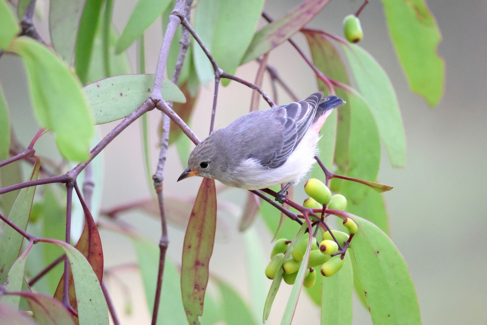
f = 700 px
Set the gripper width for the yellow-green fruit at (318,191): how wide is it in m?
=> Roughly 0.008 m
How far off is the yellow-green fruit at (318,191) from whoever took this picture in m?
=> Roughly 0.320 m
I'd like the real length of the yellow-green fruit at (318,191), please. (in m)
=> Roughly 0.014 m
